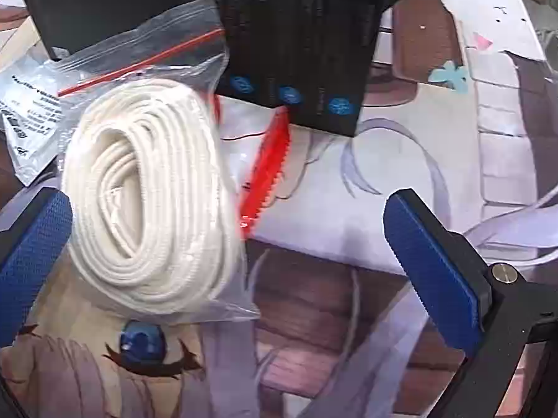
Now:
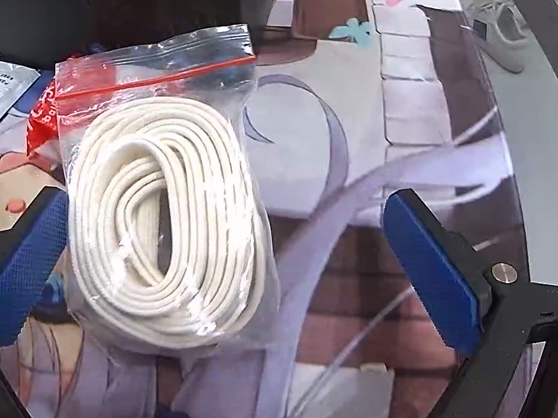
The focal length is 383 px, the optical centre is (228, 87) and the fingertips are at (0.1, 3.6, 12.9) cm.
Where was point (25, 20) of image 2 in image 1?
[108, 30]
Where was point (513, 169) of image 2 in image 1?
out of view
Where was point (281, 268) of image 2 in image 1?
[385, 324]
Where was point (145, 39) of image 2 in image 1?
[254, 72]
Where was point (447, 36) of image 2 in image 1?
[533, 88]
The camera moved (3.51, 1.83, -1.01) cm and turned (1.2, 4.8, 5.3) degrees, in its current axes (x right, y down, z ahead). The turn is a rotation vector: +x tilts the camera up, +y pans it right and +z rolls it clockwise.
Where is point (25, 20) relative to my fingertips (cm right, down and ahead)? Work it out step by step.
In image 1: (108, 30)
Lens distortion: too large to triangulate
Estimated depth: about 17.8 cm
Right of the camera: about -10.7 cm
Down from the camera: about -3.5 cm
Offset = (right, down, depth) - fingertips = (-10.7, -3.5, 17.8) - (0.1, 3.6, 12.9) = (-10.8, -7.1, 4.9) cm
Between the fingers? no
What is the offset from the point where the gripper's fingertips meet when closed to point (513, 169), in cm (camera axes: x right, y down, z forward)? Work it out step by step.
In image 1: out of view, so can't triangulate
Estimated depth: about 13.0 cm
Right of the camera: about 12.4 cm
Down from the camera: about 3.6 cm
Offset = (right, down, depth) - fingertips = (12.4, 3.6, 13.0) - (0.1, 3.6, 12.9) = (12.3, 0.0, 0.1) cm
Between the fingers? no
